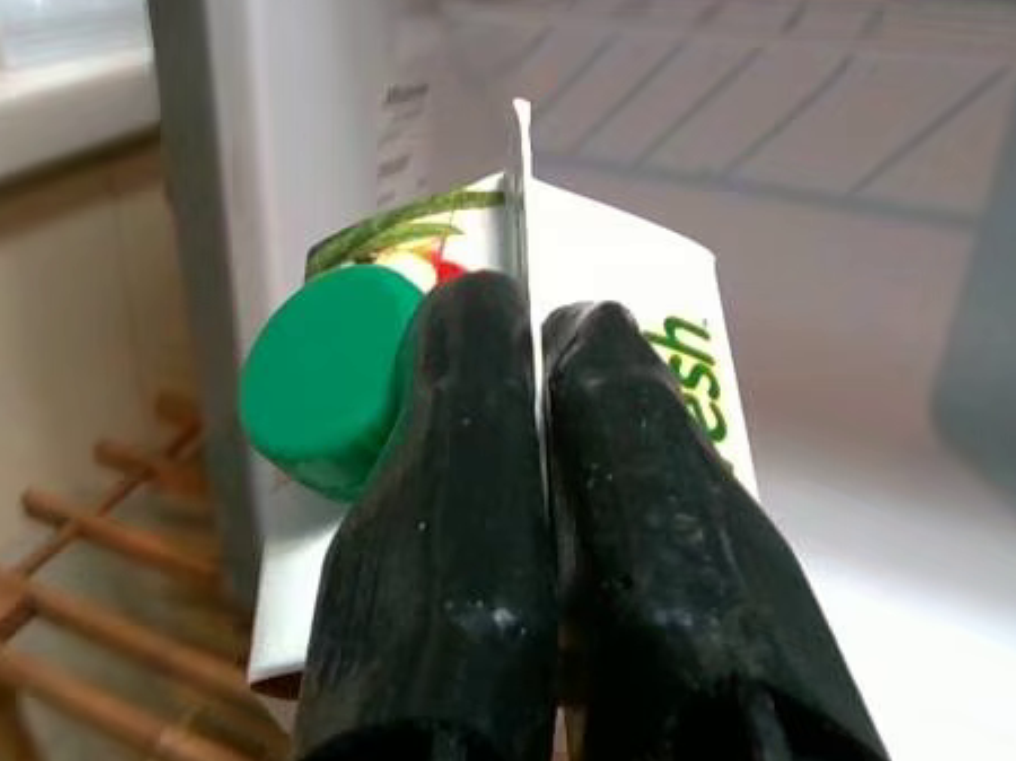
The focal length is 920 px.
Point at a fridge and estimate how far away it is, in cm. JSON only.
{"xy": [827, 16], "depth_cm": 36.4}
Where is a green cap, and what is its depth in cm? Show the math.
Location: (317, 385)
Endpoints: (283, 467), (378, 268)
Size in pixels = √((378 - 283)² + (467 - 268)²) = 221 px
Actual size ≈ 2.7 cm
Distance from the camera = focal length · actual size / size in pixels = 920 · 2.7 / 221 = 11.2 cm
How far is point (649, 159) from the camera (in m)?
0.410
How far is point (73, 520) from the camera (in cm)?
39.5
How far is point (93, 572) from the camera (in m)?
0.382
